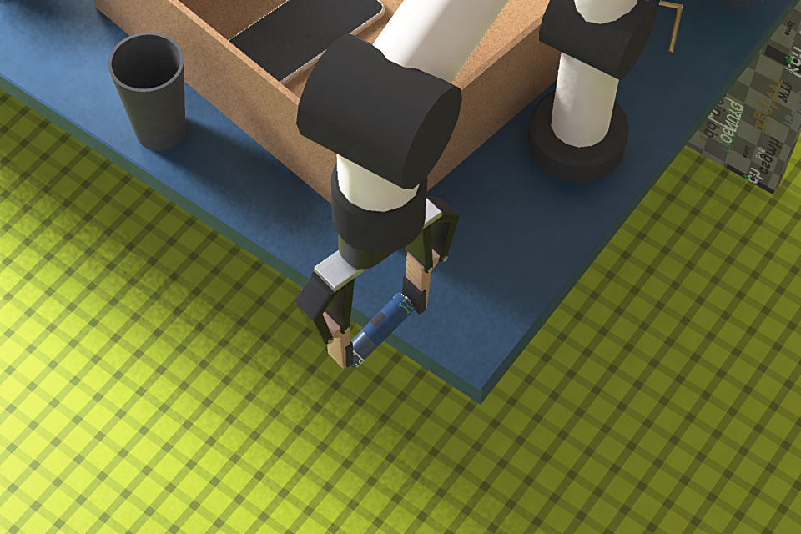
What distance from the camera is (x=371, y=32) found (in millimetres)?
1569

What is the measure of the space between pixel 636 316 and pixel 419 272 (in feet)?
3.223

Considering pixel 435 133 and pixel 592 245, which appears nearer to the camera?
pixel 435 133

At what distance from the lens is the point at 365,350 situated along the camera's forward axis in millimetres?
1188

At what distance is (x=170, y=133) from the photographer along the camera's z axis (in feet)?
4.833

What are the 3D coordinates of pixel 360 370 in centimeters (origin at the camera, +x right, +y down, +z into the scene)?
(-5.2, 13.6, 204.9)

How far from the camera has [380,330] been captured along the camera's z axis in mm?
1188

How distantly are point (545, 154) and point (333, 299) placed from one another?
0.419 m

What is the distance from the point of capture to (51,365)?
2049 millimetres

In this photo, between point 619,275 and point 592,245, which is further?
point 619,275

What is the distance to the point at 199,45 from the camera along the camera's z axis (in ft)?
4.762

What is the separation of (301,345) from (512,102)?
0.675m

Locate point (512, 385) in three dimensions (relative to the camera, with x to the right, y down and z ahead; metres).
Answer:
(0.148, 0.156, 2.040)

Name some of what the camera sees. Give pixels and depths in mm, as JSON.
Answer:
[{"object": "cup", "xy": [151, 70], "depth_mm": 1470}, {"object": "phone", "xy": [303, 32], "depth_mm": 1557}]

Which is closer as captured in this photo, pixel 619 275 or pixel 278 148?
pixel 278 148

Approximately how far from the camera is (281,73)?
60.26 inches

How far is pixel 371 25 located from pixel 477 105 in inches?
7.73

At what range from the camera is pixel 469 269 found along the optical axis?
56.30 inches
